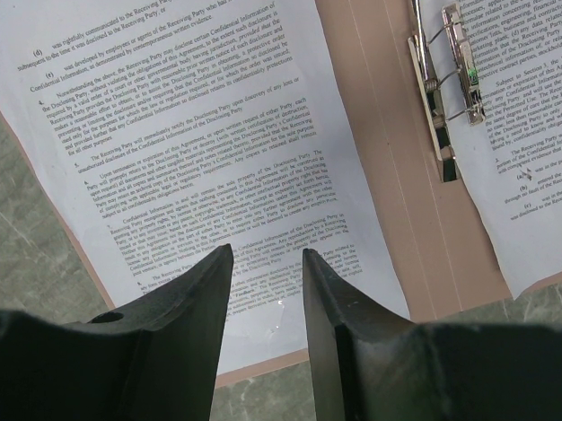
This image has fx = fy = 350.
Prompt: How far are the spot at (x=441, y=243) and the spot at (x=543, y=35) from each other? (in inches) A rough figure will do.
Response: ~6 inches

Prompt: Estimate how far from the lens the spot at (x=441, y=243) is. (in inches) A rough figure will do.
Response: ~10 inches

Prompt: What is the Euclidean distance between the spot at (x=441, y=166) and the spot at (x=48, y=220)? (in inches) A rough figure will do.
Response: ~11 inches

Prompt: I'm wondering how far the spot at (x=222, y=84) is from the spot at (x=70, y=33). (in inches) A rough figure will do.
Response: ~4 inches

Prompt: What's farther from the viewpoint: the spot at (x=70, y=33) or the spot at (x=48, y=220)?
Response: the spot at (x=48, y=220)

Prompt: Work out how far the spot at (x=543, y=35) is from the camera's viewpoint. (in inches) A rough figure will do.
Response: ~9 inches

